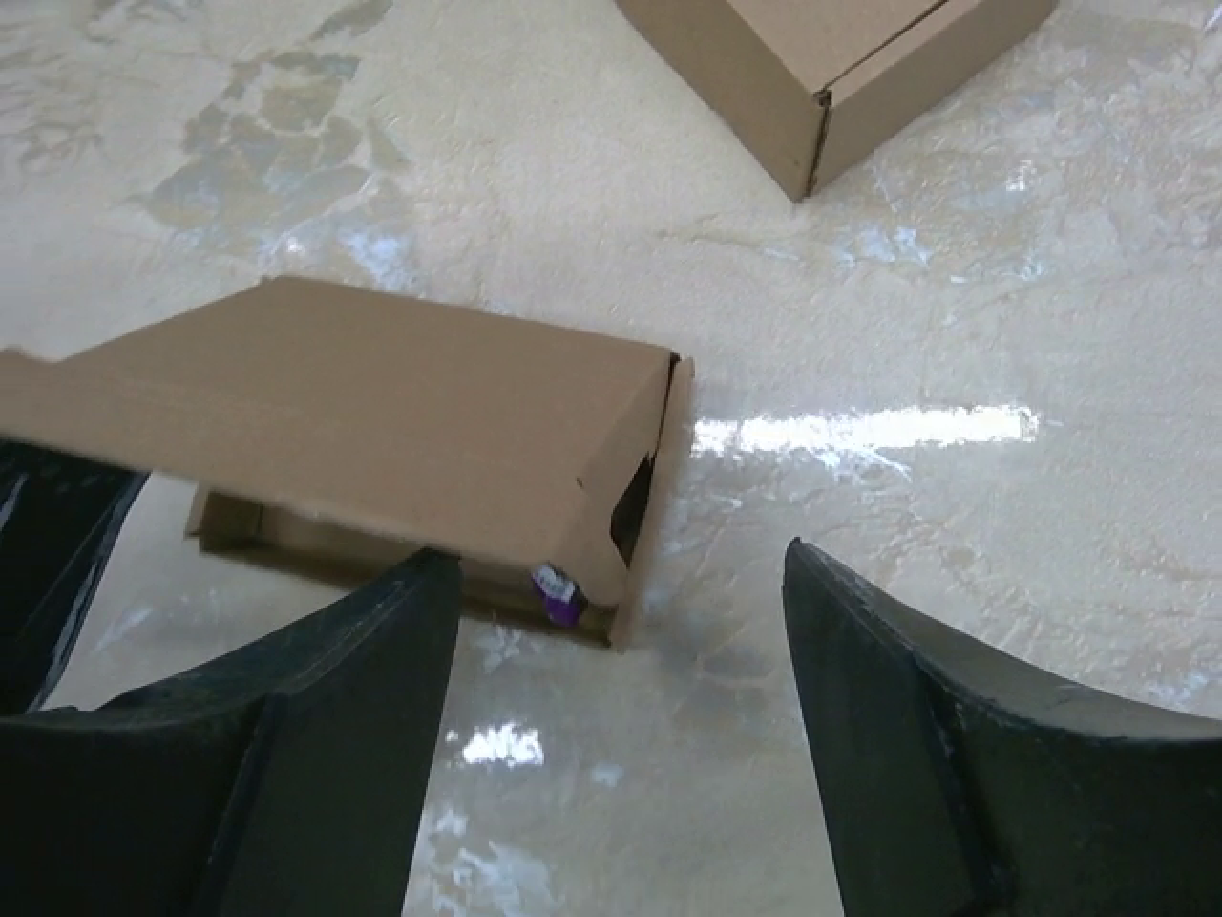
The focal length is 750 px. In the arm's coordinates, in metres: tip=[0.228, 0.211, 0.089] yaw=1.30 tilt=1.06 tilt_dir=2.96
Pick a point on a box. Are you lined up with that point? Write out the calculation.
Box: at (354, 428)
Going straight down, the gripper lands at: (619, 560)
Offset right in the picture ≈ -0.048 m
Offset up in the picture ≈ 0.025 m
Picture right, in the arm's axes = (cos(yaw), sin(yaw)) = (cos(1.30), sin(1.30)) = (0.267, 0.964)
Picture up, in the arm's axes = (-sin(yaw), cos(yaw)) = (-0.964, 0.267)
Move = offset right * picture right + offset up * picture up = -0.048 * (0.267, 0.964) + 0.025 * (-0.964, 0.267) = (-0.037, -0.040) m
Target = tip + move = (0.228, 0.211) + (-0.037, -0.040) = (0.191, 0.171) m
Distance to move = sqrt((-0.037)^2 + (-0.040)^2) = 0.054 m
Lined up (within 0.02 m)? 0.054 >= 0.02, so no
